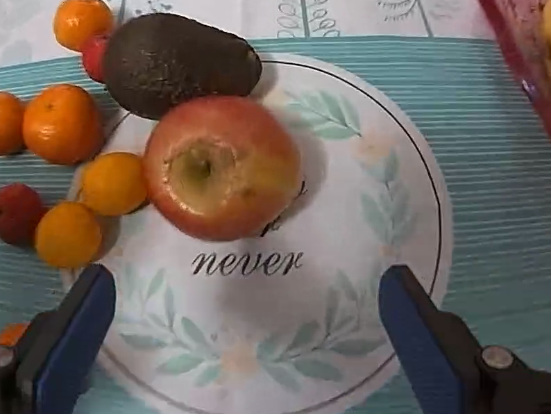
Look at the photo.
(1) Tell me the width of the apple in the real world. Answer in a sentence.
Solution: To grasp the apple, the gripper must open about 2.4 inches.
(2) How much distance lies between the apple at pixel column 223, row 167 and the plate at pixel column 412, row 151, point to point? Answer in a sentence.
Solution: The segment joining the apple and the plate has a length of 4.3 inches.
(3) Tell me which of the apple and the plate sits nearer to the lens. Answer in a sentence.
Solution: When the apple and the plate are compared by distance to the camera, the closer is the apple.
